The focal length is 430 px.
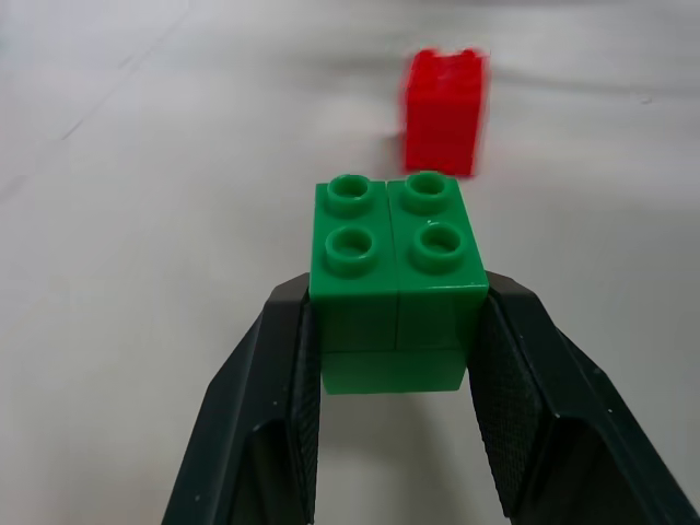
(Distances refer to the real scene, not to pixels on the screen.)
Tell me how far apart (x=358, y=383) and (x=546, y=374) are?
0.045 m

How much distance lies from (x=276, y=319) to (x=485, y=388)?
1.58 inches

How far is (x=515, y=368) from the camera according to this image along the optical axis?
0.212ft

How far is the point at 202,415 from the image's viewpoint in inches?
2.45

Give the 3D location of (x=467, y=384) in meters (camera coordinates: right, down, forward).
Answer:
(0.036, 0.037, 0.134)

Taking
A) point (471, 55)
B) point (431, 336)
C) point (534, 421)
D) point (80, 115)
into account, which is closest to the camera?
point (534, 421)

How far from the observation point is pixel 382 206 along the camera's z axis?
3.67 inches

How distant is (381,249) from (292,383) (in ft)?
0.106

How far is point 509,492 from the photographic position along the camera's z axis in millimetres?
70

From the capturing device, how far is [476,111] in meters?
0.154

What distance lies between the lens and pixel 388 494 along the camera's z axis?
90mm

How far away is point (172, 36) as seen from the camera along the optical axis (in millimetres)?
290

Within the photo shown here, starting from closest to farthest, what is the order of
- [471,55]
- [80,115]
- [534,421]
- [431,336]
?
[534,421] → [431,336] → [471,55] → [80,115]

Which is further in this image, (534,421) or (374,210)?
(374,210)

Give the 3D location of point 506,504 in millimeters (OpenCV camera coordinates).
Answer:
(26, 40, 70)

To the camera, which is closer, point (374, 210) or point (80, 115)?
point (374, 210)

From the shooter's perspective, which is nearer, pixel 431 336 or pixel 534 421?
pixel 534 421

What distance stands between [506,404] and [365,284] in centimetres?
3.0

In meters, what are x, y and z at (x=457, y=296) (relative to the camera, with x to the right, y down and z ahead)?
(0.019, 0.006, 0.076)

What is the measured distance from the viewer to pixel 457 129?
0.160 meters

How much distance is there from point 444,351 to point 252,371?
0.134ft

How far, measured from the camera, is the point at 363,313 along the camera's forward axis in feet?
0.260

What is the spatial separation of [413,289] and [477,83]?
11.3 centimetres
